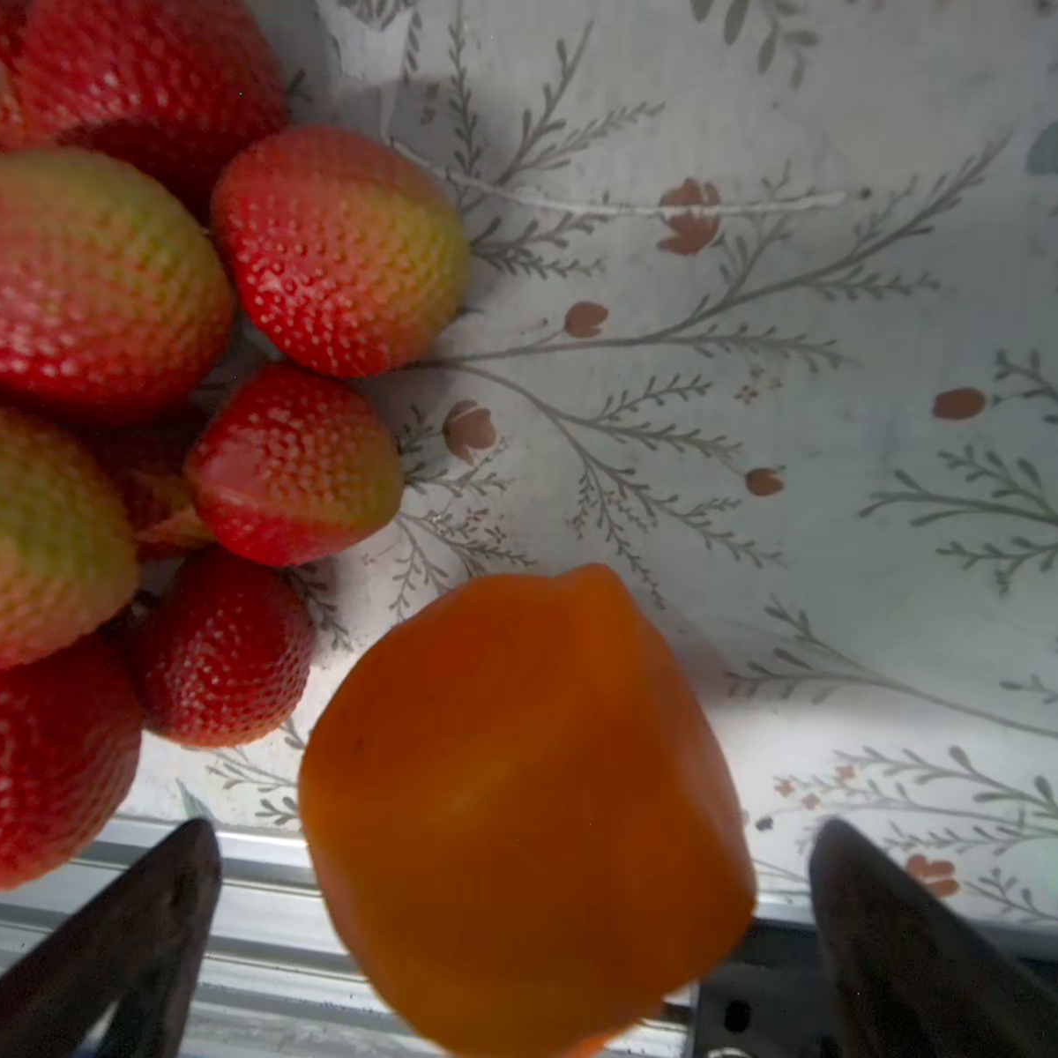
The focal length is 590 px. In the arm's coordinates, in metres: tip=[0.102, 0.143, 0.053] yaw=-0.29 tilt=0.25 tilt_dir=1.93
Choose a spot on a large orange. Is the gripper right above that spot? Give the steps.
Large orange: at (509, 723)
Where the gripper would land: (528, 859)
Error right in the image ≈ -0.002 m
Error up in the image ≈ 0.027 m
Image right, in the arm's axes = (cos(yaw), sin(yaw)) = (cos(-0.29), sin(-0.29)) = (0.958, -0.286)
Image up, in the arm's axes = (-sin(yaw), cos(yaw)) = (0.286, 0.958)
Move = error right × image right + error up × image up = -0.002 × (0.958, -0.286) + 0.027 × (0.286, 0.958) = (0.006, 0.026) m
New position = tip + move = (0.102, 0.143) + (0.006, 0.026) = (0.108, 0.169) m
Distance to move = √(0.006² + 0.026²) = 0.027 m
Lined up (within 0.02 m)? 0.027 ≥ 0.02, so no
